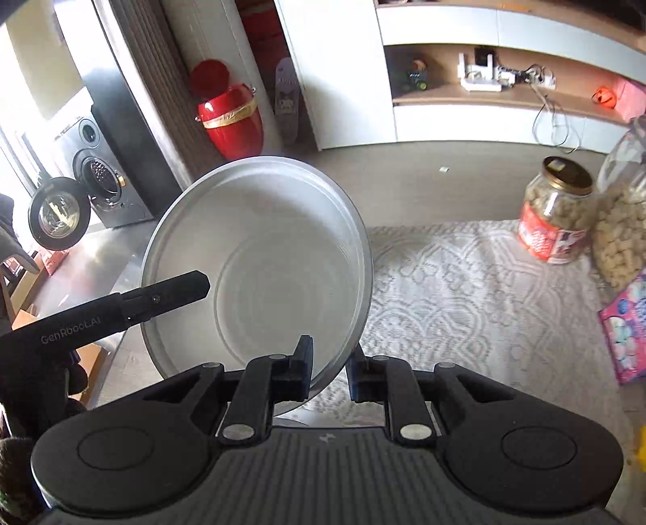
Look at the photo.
what depth is the spot at <166, 118> at
(in inches) Reply in plain English.
It's about 42.9 inches away.
Has the spot at <384, 61> got more than 70 inches of space between it and the camera? Answer yes or no.
no
How distant is the spot at <97, 351> from the spot at <166, 118>? (in inches) Reply in plain English.
Straight line: 46.4 inches.
How far does the camera sit from the spot at <369, 414>? (in inches) Reply in plain English.
Maybe 12.8 inches.
Compare the spot at <156, 264> with the spot at <97, 351>: which one is closer to the camera? Reply in plain English.
I'd say the spot at <156, 264>.
Which of the spot at <530, 204> and the spot at <167, 472> is the camera farther from? Reply in plain English.
The spot at <530, 204>, I'd say.
